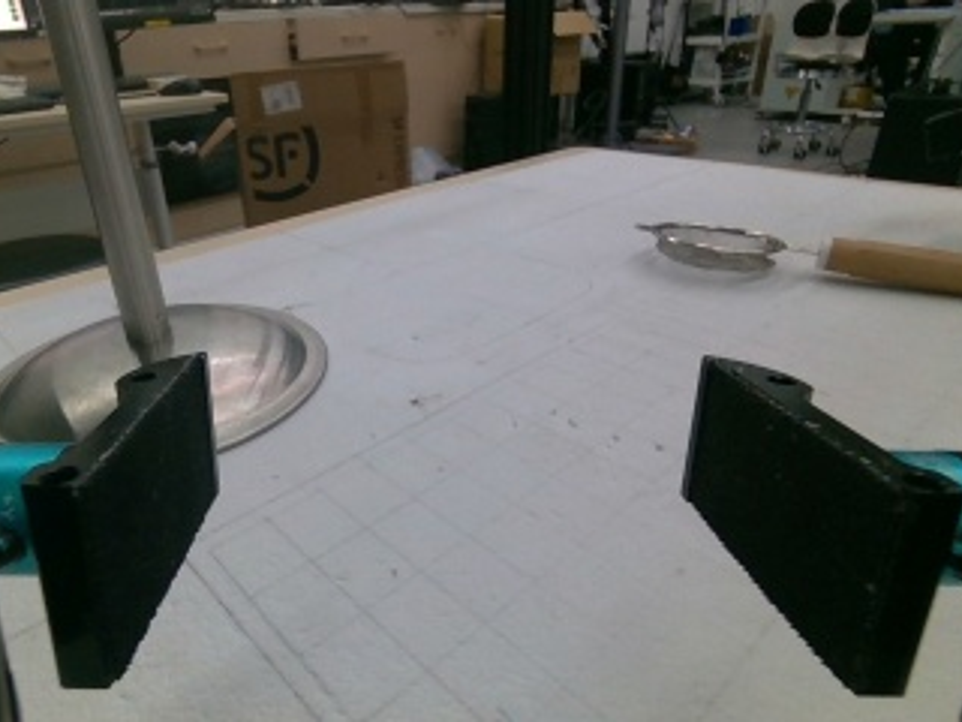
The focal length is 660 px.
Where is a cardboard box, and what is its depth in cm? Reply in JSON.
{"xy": [323, 115], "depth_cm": 189.2}
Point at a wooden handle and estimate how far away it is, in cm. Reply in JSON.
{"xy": [924, 269], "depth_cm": 32.2}
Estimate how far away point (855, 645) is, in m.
0.069
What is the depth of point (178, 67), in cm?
240.4
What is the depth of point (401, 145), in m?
2.000
